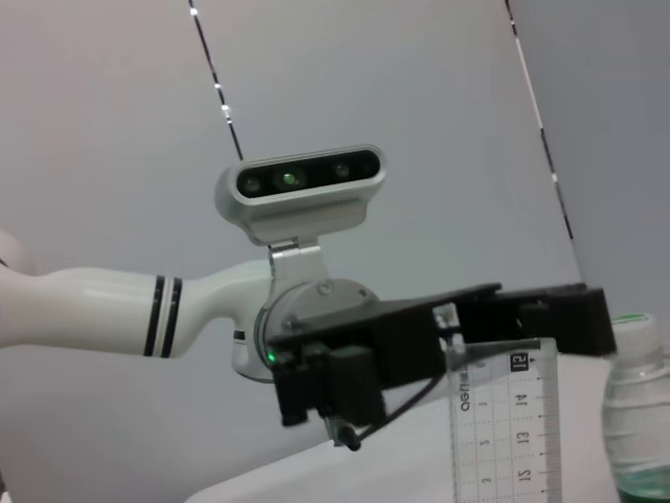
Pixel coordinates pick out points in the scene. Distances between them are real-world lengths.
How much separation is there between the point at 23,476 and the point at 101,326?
1.565 feet

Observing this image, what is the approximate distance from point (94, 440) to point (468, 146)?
0.619m

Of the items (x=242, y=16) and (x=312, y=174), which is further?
(x=242, y=16)

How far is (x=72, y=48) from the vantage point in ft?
2.567

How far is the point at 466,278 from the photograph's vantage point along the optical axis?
877mm

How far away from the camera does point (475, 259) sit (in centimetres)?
87.8

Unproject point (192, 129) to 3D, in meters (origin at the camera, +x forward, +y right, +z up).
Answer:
(0.810, -0.191, 0.157)

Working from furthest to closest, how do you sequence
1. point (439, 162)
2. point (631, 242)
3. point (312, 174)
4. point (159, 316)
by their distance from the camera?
point (439, 162) > point (631, 242) > point (159, 316) > point (312, 174)

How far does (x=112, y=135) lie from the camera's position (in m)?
0.794

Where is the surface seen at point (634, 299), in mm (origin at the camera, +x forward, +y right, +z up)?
(799, 366, -58)

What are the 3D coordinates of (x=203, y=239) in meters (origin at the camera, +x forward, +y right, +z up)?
(0.819, -0.179, 0.017)

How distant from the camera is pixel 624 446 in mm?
378

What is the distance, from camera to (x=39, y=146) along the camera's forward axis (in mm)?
779

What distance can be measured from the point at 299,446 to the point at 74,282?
49.0 cm

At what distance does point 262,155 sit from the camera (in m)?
0.827

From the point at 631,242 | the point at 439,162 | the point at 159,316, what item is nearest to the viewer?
the point at 159,316

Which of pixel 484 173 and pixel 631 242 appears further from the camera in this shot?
pixel 484 173

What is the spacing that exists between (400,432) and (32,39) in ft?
2.158

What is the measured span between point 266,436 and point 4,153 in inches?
18.90

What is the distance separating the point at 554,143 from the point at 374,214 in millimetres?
263

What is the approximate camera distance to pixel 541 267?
893 mm

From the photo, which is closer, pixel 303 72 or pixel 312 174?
pixel 312 174

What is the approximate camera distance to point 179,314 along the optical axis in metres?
0.454
